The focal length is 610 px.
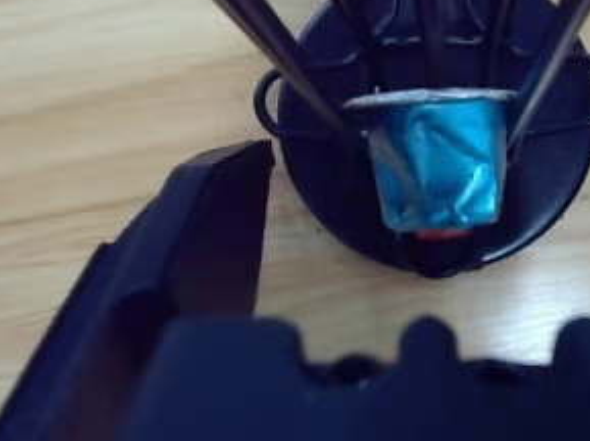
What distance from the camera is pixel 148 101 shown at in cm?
23.3

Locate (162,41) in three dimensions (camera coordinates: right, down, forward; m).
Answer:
(-0.048, -0.066, 0.233)

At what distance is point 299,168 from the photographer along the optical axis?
0.694ft

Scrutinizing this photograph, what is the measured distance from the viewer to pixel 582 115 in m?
0.188

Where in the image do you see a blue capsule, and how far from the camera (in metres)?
(437, 178), 0.131 metres

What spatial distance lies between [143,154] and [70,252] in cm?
4.3

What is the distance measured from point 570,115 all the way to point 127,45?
162 millimetres

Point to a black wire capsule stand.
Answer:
[429, 96]

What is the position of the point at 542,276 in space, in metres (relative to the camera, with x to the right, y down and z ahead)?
(0.083, 0.020, 0.197)

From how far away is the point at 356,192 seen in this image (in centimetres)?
20.4

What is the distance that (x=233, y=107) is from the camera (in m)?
0.225

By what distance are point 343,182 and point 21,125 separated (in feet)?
0.401

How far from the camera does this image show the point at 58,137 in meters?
0.241

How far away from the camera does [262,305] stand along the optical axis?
219 mm

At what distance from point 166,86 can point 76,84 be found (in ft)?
0.110

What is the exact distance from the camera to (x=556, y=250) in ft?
0.642
